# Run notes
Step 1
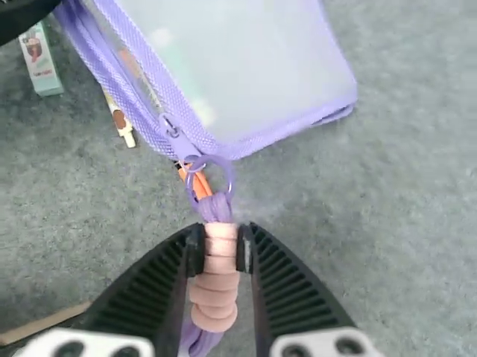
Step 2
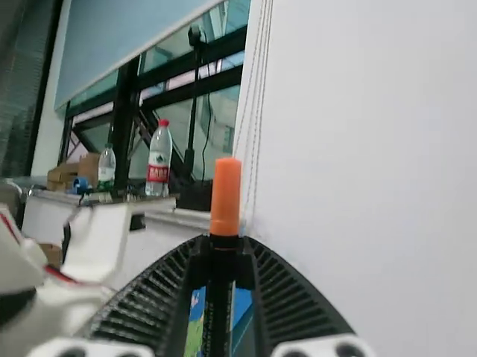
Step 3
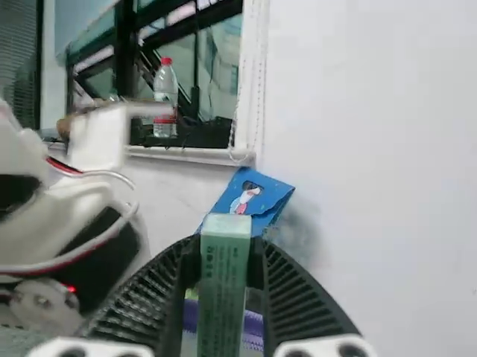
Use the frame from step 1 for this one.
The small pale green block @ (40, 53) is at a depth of 0.232m.
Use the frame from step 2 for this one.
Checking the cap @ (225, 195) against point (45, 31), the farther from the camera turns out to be point (45, 31).
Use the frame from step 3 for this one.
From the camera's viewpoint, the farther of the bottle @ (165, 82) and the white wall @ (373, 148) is the bottle.
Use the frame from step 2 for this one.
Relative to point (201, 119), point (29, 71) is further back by 0.991m.
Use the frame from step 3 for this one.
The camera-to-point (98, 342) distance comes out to 0.071m.
